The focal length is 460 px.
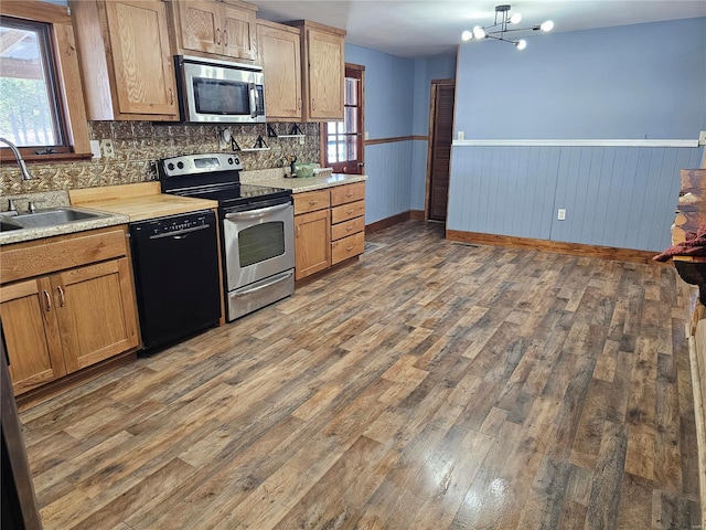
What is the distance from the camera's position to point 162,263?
271 centimetres

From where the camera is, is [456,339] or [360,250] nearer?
[456,339]

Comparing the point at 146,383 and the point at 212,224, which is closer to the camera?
the point at 146,383

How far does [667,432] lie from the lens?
2.10m

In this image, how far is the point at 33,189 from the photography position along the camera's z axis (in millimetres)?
2605

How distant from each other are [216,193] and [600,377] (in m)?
2.74

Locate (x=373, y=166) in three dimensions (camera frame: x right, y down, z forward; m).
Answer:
(0.26, -1.26, 5.87)

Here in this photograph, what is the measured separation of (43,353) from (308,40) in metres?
3.13

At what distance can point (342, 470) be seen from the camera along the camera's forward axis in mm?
1882

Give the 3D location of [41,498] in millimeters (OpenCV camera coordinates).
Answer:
(-1171, 877, 1733)

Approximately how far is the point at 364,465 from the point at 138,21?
276 centimetres

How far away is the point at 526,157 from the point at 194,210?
370 centimetres

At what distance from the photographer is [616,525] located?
1.62 m

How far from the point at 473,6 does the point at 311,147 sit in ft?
6.46

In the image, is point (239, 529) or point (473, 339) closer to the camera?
point (239, 529)

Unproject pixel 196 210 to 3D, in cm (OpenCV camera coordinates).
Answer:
(-97, -34, 288)

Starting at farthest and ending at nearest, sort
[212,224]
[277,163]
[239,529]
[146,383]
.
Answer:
[277,163]
[212,224]
[146,383]
[239,529]

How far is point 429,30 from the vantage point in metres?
4.42

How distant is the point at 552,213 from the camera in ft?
16.5

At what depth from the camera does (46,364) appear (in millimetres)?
2279

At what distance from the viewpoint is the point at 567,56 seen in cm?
464

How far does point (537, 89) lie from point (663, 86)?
1.11 metres

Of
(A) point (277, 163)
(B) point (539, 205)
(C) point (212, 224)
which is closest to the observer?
(C) point (212, 224)
